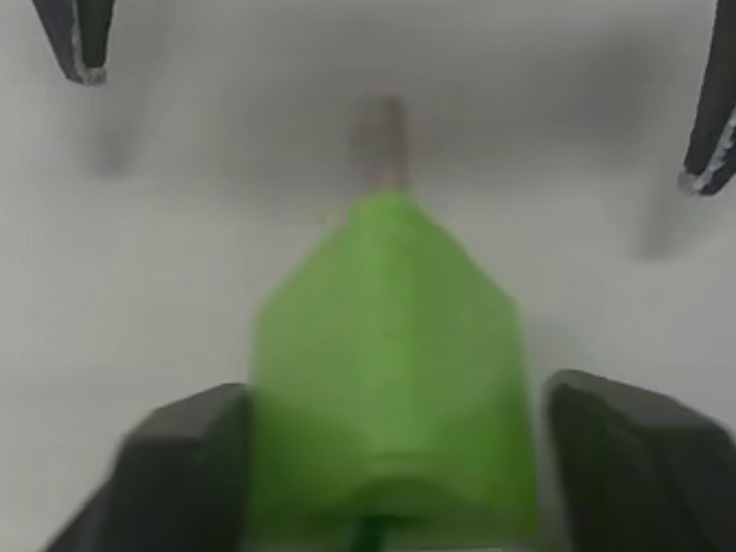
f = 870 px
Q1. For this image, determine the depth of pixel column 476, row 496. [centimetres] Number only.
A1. 8.1

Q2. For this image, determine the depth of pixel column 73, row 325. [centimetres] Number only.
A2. 10.6

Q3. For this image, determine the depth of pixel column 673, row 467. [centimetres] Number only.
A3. 7.0

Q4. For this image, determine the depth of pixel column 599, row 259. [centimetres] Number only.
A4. 11.2

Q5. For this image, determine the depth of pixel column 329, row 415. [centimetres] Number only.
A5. 8.2

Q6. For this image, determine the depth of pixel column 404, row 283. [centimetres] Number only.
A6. 9.2

